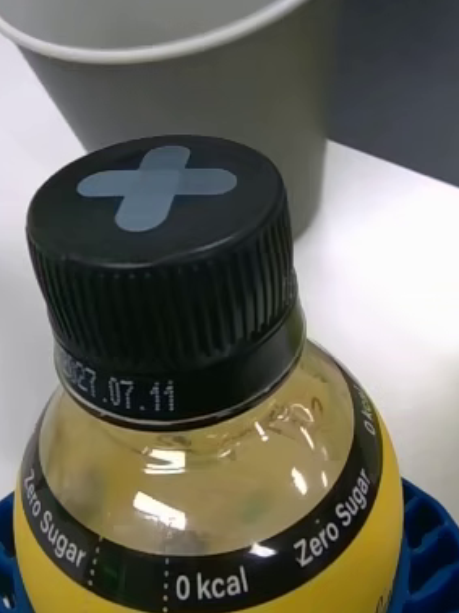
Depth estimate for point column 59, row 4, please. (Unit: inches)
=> 15.9
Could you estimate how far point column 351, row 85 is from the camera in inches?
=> 61.3
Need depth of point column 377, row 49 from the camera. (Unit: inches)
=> 63.1
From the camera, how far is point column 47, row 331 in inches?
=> 19.2
